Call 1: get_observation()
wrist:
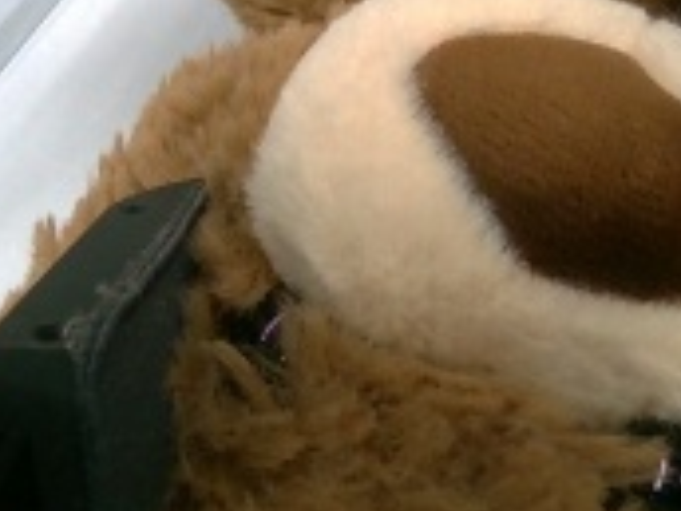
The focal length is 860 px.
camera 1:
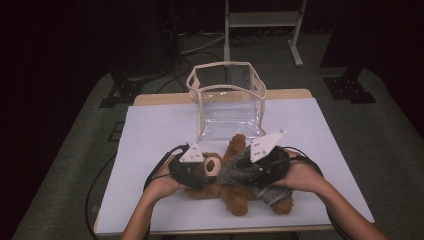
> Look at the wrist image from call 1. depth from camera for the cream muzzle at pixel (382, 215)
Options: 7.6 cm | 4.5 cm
7.6 cm
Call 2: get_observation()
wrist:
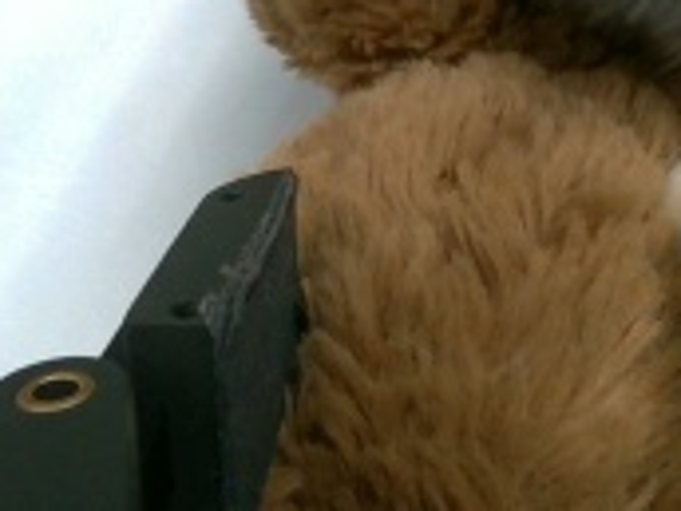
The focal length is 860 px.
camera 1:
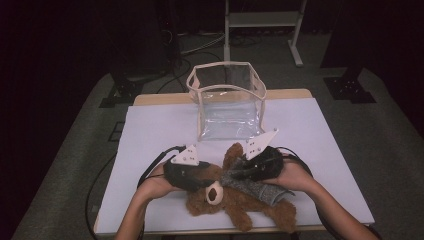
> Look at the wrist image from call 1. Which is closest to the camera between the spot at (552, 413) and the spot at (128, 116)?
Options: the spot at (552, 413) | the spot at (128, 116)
the spot at (552, 413)
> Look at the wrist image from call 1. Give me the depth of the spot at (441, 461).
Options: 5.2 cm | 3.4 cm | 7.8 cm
7.8 cm
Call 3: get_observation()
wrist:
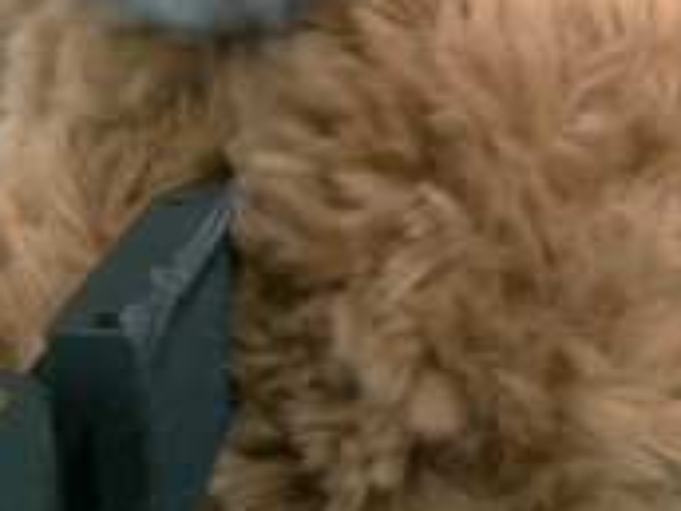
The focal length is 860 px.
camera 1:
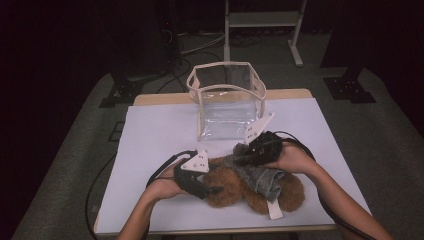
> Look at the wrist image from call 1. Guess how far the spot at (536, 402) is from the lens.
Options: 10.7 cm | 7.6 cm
7.6 cm
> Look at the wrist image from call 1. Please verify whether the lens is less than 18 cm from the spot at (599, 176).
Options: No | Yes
Yes
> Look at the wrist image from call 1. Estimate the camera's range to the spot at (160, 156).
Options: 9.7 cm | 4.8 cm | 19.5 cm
9.7 cm
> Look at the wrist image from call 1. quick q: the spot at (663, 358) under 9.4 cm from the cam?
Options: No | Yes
Yes
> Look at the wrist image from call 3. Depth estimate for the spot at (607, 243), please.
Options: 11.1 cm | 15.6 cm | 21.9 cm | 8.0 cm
8.0 cm
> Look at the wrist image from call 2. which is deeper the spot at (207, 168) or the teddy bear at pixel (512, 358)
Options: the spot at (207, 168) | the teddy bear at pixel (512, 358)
the spot at (207, 168)
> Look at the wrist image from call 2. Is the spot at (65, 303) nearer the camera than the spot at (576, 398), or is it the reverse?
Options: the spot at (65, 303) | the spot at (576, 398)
the spot at (576, 398)
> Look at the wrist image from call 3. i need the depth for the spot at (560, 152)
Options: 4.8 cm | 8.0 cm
8.0 cm
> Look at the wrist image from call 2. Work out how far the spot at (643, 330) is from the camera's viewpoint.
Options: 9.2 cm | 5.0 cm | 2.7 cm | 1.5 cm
9.2 cm
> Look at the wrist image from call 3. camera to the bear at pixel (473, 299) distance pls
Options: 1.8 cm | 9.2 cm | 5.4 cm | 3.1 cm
9.2 cm
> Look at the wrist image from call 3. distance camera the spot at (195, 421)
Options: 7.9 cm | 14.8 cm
7.9 cm
